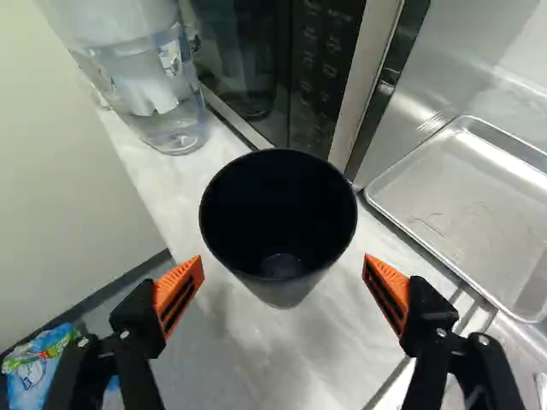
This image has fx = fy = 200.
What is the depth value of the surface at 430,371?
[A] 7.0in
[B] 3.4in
[B]
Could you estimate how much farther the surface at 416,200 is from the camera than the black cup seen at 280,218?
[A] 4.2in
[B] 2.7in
[A]
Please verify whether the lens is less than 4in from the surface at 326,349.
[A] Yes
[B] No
[B]
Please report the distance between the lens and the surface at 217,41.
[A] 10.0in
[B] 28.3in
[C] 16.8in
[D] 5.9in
[A]
